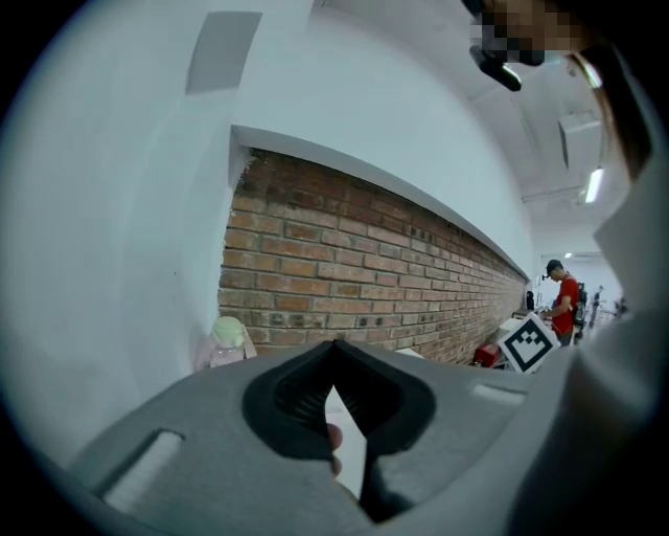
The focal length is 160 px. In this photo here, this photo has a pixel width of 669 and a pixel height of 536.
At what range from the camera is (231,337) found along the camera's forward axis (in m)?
0.290

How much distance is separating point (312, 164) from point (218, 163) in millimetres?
311

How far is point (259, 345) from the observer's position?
1.488ft

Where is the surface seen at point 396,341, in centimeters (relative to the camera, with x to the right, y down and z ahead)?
(29.2, 35.1, 66.3)

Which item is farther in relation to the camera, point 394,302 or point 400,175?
point 394,302

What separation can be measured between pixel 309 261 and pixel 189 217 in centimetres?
35.2

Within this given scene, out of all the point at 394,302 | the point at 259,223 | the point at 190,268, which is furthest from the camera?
the point at 394,302

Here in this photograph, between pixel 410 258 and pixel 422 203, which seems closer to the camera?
pixel 422 203

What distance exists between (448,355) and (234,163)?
1509mm

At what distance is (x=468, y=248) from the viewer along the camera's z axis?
2.969ft

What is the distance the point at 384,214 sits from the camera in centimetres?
61.9

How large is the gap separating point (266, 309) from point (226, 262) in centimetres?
18.9

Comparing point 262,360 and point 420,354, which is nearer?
point 262,360

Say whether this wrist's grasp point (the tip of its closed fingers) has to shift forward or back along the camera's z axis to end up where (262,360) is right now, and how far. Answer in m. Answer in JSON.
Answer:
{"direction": "back", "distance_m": 0.035}

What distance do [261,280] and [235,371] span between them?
0.432m

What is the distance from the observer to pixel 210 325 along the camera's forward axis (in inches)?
14.67

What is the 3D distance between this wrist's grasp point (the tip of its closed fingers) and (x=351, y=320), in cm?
49.1

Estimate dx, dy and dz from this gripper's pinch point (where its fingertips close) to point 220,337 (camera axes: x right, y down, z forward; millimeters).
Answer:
(-251, 99, 167)

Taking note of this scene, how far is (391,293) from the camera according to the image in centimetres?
64.0

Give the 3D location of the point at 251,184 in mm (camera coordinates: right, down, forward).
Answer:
(-262, -260, 435)

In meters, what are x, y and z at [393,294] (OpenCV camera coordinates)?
(0.256, 0.122, 0.645)

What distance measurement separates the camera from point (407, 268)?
671mm

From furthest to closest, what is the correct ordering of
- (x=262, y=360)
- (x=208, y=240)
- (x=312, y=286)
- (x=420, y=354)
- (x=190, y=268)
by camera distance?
(x=420, y=354) → (x=312, y=286) → (x=208, y=240) → (x=190, y=268) → (x=262, y=360)

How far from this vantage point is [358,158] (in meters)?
0.396

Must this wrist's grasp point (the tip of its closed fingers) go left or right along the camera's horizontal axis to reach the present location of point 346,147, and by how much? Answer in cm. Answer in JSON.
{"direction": "right", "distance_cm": 2.7}

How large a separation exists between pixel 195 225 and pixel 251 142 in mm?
289

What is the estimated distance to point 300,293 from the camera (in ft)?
1.648
